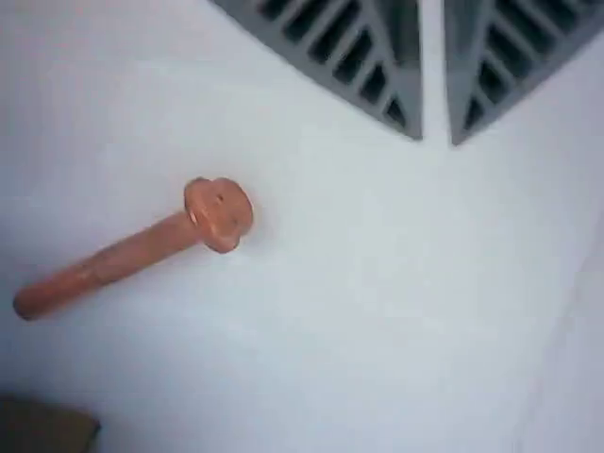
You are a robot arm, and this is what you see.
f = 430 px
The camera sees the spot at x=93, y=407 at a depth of 20.7 centimetres.
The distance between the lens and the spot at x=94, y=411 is 20.6 centimetres.
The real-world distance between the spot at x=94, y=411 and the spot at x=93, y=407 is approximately 0.2 centimetres.
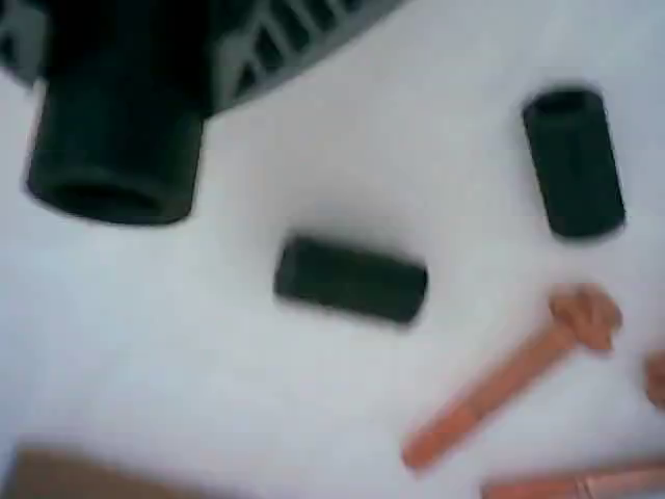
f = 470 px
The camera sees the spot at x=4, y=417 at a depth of 20.3 centimetres.
